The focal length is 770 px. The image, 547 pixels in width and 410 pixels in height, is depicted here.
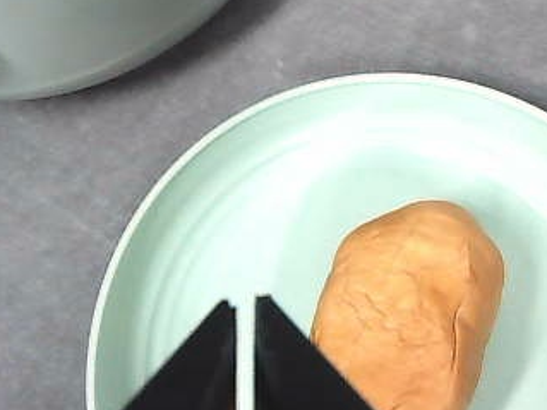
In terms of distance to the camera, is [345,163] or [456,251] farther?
[345,163]

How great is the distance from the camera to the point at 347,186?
0.977 ft

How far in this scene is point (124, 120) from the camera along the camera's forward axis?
331mm

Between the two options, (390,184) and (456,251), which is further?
(390,184)

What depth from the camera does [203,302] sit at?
11.71 inches

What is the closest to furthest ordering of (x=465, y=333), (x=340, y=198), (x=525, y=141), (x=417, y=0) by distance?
(x=465, y=333) → (x=525, y=141) → (x=340, y=198) → (x=417, y=0)

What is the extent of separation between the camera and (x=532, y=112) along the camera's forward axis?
0.884 feet

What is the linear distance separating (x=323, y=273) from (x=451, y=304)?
7.1 cm

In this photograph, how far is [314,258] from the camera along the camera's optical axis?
0.964 ft

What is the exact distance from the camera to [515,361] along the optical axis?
0.270 metres

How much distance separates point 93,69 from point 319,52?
9.4cm

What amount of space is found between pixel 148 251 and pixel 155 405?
0.202 meters

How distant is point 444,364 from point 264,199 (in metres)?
0.104

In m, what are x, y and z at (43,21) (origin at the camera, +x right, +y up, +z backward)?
(-0.080, 0.064, -0.264)

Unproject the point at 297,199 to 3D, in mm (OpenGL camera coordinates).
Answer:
(9, 2, -300)

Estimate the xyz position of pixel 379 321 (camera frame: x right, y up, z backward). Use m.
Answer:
(0.030, -0.033, -0.228)

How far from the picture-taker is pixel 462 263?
23.3 cm

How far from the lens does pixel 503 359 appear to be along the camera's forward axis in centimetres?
27.1

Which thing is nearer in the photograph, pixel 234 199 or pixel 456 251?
pixel 456 251

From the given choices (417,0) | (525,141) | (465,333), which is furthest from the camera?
(417,0)

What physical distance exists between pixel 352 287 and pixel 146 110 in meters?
0.140

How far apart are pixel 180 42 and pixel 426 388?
0.187 meters

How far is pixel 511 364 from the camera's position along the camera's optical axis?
270 millimetres
